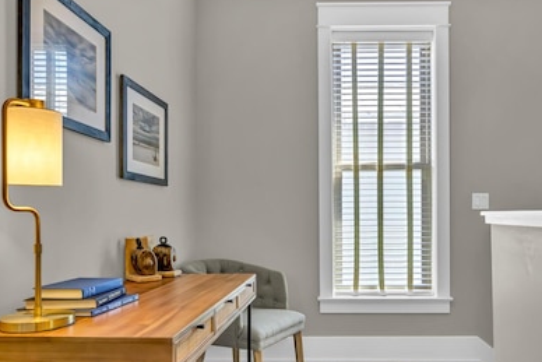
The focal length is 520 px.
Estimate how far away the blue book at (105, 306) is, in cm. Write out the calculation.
Endpoints: (78, 316), (138, 294)
True size ≈ 19.6 cm
Size in the image = √((138 - 78)² + (316 - 294)²) = 64 px
Depth = focal length × true size / size in the image = 520 × 19.6 / 64 = 159.2 cm
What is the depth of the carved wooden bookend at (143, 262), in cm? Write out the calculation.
Endpoints: (143, 236), (143, 282)
True size ≈ 21.1 cm
Size in the image = 282 - 236 = 46 px
Depth = focal length × true size / size in the image = 520 × 21.1 / 46 = 238.5 cm
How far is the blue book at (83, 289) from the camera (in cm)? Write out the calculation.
Endpoints: (41, 287), (122, 287)
True size ≈ 23.6 cm
Size in the image = 122 - 41 = 81 px
Depth = focal length × true size / size in the image = 520 × 23.6 / 81 = 151.5 cm
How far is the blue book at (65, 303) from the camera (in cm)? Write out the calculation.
Endpoints: (19, 309), (125, 294)
True size ≈ 31.0 cm
Size in the image = √((125 - 19)² + (309 - 294)²) = 107 px
Depth = focal length × true size / size in the image = 520 × 31.0 / 107 = 150.7 cm
